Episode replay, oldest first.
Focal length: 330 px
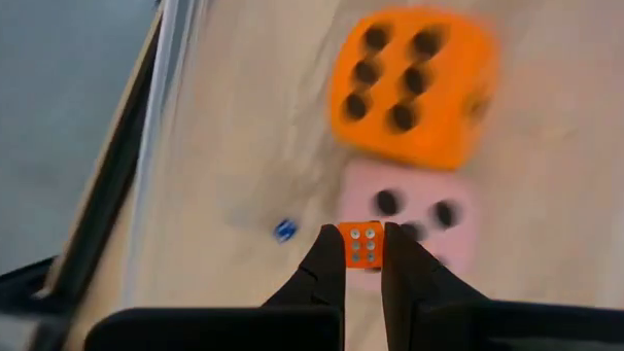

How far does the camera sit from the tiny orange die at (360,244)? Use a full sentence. The camera is separated from the tiny orange die at (360,244) by 9.3 centimetres.
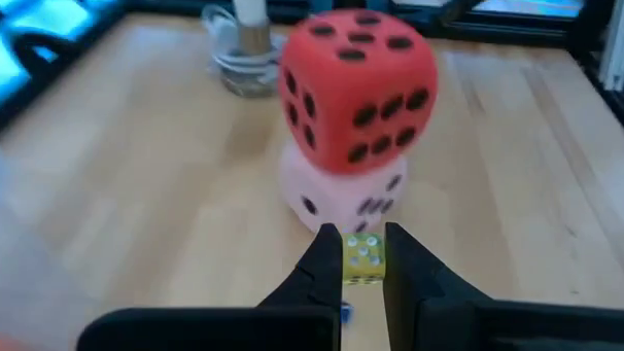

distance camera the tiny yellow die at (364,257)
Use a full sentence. The camera sees the tiny yellow die at (364,257) at a depth of 9.2 centimetres.
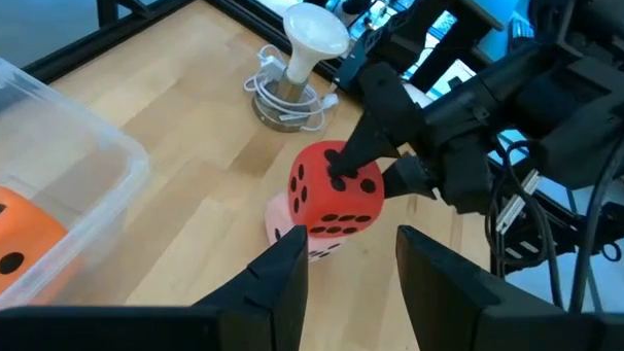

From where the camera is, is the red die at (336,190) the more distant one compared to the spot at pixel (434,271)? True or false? true
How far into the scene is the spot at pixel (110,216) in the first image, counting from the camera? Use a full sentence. The range from the camera to the spot at pixel (110,216) in the first image is 28.9 centimetres.
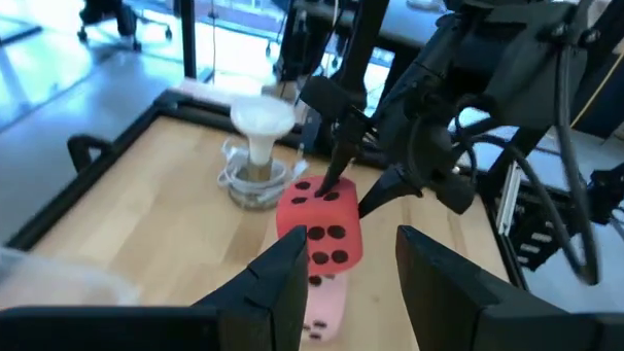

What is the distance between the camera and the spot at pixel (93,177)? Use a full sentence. From the lens, the spot at pixel (93,177) is about 54.6 centimetres away.
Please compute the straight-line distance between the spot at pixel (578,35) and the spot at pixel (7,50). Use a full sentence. Going straight from the spot at pixel (578,35) to the spot at pixel (7,50) covers 322.8 centimetres.
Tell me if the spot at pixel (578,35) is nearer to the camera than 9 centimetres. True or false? false
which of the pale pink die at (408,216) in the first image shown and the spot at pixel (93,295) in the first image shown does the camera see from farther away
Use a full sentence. Out of the pale pink die at (408,216) in the first image shown and the spot at pixel (93,295) in the first image shown, the one further from the camera is the spot at pixel (93,295) in the first image shown.
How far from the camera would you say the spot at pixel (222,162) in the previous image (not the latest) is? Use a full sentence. Relative to the camera, the spot at pixel (222,162) in the previous image (not the latest) sits at a depth of 47.2 centimetres.
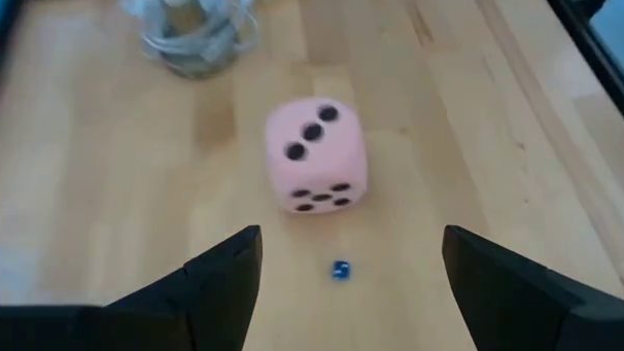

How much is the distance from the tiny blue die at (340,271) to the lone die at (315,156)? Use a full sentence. The tiny blue die at (340,271) and the lone die at (315,156) are 10.8 centimetres apart.
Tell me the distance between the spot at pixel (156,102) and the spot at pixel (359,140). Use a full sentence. Taking depth into account, the spot at pixel (156,102) and the spot at pixel (359,140) are 26.8 centimetres apart.
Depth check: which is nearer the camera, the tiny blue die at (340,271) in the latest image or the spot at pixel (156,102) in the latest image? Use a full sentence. The nearer to the camera, of the tiny blue die at (340,271) in the latest image and the spot at pixel (156,102) in the latest image, is the tiny blue die at (340,271) in the latest image.
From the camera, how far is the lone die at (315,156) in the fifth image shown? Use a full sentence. From the lens, the lone die at (315,156) in the fifth image shown is about 26.8 centimetres away.
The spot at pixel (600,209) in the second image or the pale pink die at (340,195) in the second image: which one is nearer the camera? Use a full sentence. Checking the spot at pixel (600,209) in the second image against the pale pink die at (340,195) in the second image, the one with less depth is the pale pink die at (340,195) in the second image.
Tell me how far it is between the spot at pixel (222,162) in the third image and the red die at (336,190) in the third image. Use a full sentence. The red die at (336,190) in the third image lies at a distance from the spot at pixel (222,162) in the third image of about 23.8 centimetres.
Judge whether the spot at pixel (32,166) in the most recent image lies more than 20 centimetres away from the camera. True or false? true
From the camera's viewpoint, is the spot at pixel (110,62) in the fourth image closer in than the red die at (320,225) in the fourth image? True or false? false
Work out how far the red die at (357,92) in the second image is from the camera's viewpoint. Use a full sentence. The range from the camera to the red die at (357,92) in the second image is 18.1 centimetres.
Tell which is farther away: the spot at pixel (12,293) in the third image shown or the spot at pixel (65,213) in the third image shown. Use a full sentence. Comparing the spot at pixel (65,213) in the third image shown and the spot at pixel (12,293) in the third image shown, the more distant object is the spot at pixel (65,213) in the third image shown.
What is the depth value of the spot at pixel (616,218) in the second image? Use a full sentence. The z-distance from the camera to the spot at pixel (616,218) in the second image is 31.8 centimetres.
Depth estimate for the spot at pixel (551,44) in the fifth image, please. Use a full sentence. From where the picture was taken, the spot at pixel (551,44) in the fifth image is about 41.7 centimetres away.
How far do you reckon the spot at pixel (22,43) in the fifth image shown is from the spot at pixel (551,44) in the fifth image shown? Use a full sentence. The segment joining the spot at pixel (22,43) in the fifth image shown and the spot at pixel (551,44) in the fifth image shown has a length of 70.2 centimetres.
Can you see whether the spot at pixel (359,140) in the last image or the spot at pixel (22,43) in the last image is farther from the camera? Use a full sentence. Comparing how far the spot at pixel (359,140) in the last image and the spot at pixel (22,43) in the last image are from the camera, the farther is the spot at pixel (22,43) in the last image.
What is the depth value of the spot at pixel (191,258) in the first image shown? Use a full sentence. Measured from the camera, the spot at pixel (191,258) in the first image shown is 28.7 centimetres away.
